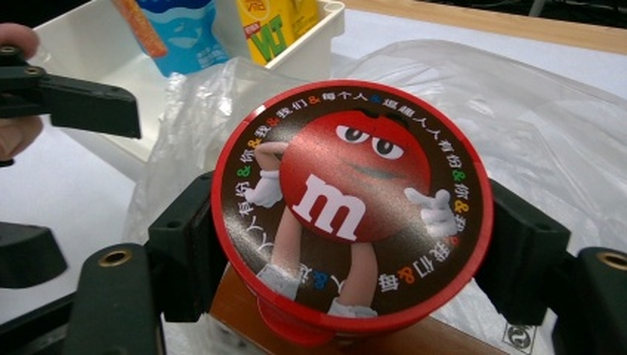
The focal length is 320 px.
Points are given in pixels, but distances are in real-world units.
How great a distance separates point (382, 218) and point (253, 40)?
0.969 feet

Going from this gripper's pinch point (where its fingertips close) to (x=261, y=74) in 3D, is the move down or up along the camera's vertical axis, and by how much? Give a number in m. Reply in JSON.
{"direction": "up", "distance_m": 0.060}

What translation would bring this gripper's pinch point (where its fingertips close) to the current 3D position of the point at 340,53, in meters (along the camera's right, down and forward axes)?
(0.025, -0.156, 0.276)

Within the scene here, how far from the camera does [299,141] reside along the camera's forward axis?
82 millimetres

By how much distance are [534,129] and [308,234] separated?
17.3 cm

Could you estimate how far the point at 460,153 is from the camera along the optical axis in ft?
0.267

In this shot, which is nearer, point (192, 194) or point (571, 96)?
point (192, 194)

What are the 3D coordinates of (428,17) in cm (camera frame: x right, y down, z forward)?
(16.1, -22.4, 44.7)

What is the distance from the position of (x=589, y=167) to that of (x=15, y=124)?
281 millimetres

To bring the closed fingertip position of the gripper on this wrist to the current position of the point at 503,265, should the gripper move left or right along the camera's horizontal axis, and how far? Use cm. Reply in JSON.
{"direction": "right", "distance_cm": 3.7}

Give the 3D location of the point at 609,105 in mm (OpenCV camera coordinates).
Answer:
(131, -31, 141)

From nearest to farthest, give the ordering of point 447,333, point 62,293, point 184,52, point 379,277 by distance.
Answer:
point 379,277 < point 447,333 < point 62,293 < point 184,52

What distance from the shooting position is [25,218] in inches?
11.13

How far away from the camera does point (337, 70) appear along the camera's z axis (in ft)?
1.205

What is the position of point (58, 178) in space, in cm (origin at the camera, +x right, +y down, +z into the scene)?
(-24.8, 0.1, 31.0)

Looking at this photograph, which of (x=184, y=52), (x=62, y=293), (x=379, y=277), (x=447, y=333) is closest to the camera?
(x=379, y=277)

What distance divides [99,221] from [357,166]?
275 mm

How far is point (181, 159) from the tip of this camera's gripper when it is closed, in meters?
0.081

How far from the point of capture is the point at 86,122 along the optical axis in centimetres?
15.2

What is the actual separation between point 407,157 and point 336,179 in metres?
0.019

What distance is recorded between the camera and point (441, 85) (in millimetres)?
211

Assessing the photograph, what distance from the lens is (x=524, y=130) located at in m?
0.189

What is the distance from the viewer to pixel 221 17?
1.090 feet

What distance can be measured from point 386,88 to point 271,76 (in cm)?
9.8

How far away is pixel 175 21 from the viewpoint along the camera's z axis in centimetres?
32.8

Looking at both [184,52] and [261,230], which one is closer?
[261,230]
